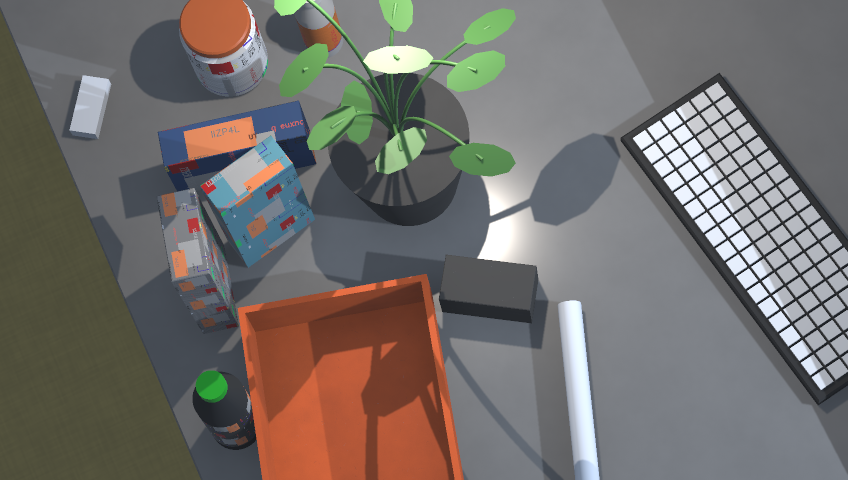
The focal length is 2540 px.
Q1. The box at (488,288) — depth? Use cm.
A1. approx. 266 cm

Q2. Calculate the distance from the keyboard at (754,226) to the bottle at (225,409). Use cm.
A2. approx. 59 cm

Q3. From where the camera stands, is the spot at pixel (85,348) or the jar at (223,45) closer?
A3. the jar at (223,45)

Q4. Measure how far the box at (488,288) and the jar at (223,45) are from each other. Use cm.
A4. approx. 38 cm

Q5. Depth estimate for the keyboard at (754,226), please. Use cm.
A5. approx. 269 cm

Q6. What's the z-distance of the spot at pixel (280,465) from the camera? Use cm.
A6. approx. 266 cm

Q7. camera to the bottle at (225,409) distance pls
Use cm.
A7. approx. 255 cm

Q8. I'm trying to tell which is farther from the camera, the spot at pixel (463,420) or the spot at pixel (0,61).
A8. the spot at pixel (0,61)

